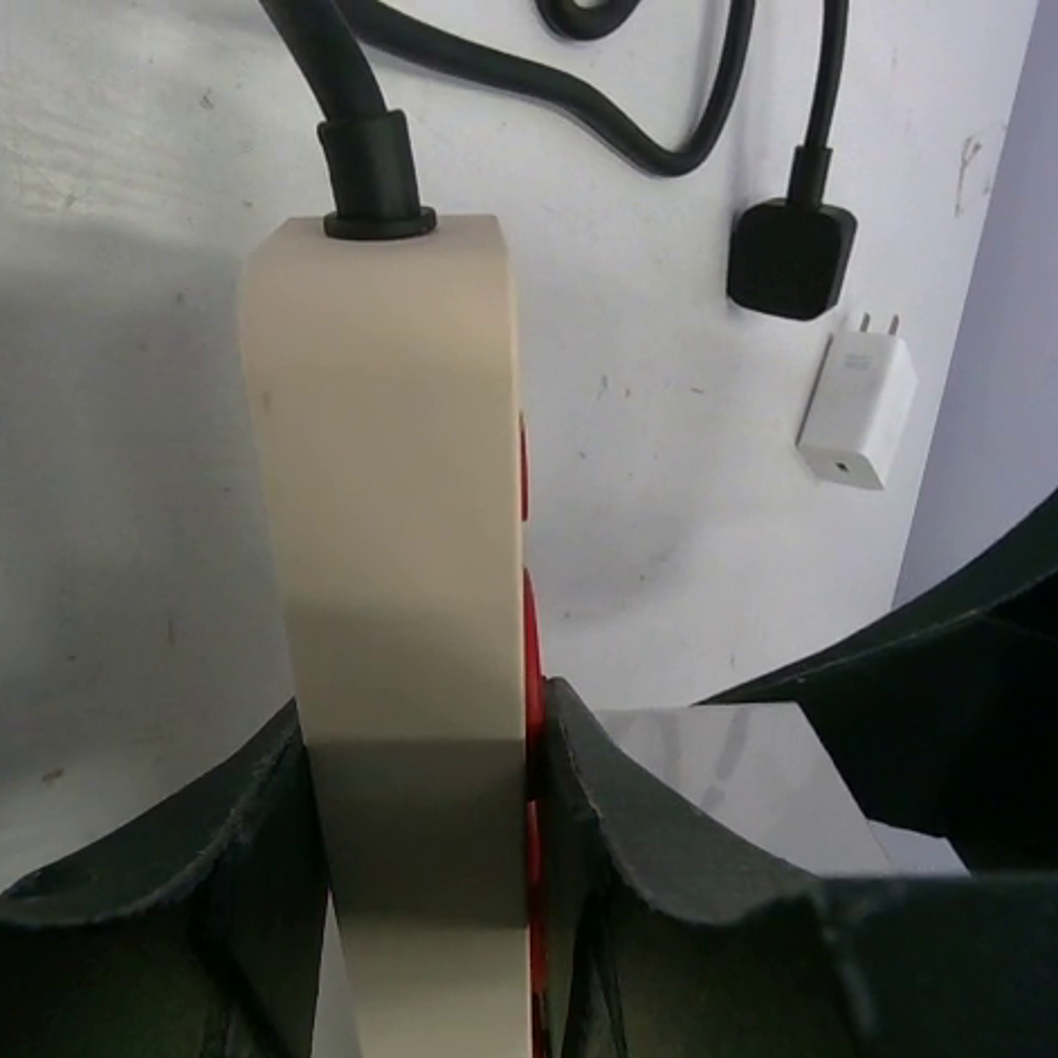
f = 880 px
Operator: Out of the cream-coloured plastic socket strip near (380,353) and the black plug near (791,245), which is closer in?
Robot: cream-coloured plastic socket strip
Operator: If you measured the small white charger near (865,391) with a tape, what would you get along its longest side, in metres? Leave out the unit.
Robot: 0.07
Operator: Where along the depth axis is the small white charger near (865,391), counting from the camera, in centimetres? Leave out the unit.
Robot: 37
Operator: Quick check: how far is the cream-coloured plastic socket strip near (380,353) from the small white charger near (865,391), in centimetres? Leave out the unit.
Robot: 34
